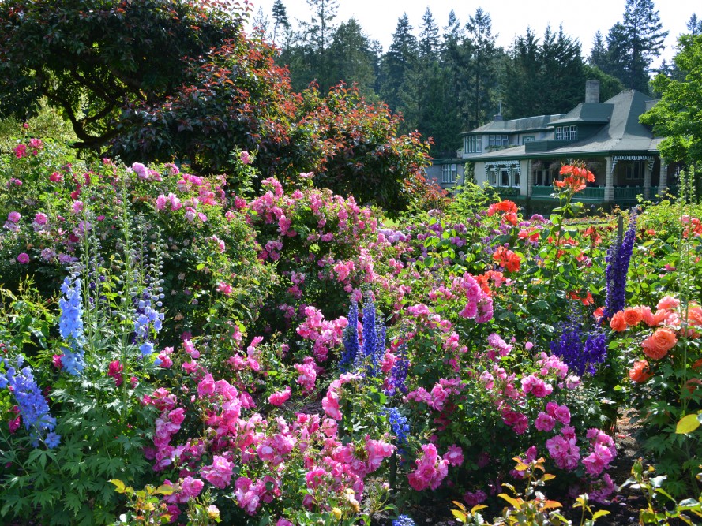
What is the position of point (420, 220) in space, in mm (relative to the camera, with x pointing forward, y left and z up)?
(7401, -804, 494)

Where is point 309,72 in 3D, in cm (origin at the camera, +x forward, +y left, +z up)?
(4341, 281, 1304)

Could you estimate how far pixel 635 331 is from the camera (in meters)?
3.59

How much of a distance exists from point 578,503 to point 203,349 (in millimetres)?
1737

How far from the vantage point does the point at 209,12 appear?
8402mm

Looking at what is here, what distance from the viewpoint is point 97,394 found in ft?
8.11

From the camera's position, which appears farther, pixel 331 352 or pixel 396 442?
pixel 331 352

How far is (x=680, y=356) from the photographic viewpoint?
9.89ft

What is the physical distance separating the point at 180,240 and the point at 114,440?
1.78 m

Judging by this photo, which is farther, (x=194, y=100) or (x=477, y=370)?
(x=194, y=100)

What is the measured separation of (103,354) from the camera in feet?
8.90

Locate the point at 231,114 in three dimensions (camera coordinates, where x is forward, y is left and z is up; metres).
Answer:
(7.00, 1.32, 1.64)

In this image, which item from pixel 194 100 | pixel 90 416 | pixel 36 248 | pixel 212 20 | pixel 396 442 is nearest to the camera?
pixel 90 416

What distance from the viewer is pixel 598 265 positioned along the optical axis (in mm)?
4157

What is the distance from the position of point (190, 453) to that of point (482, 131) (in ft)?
156

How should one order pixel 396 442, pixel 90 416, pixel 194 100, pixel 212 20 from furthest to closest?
pixel 212 20, pixel 194 100, pixel 396 442, pixel 90 416

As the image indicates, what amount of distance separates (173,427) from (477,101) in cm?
6073

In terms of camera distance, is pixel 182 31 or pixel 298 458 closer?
pixel 298 458

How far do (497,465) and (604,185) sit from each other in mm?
33295

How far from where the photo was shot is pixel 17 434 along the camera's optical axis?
2.63 meters

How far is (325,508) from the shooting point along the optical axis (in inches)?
92.5

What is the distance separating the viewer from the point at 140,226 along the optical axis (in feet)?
9.69

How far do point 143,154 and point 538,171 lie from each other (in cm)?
3380
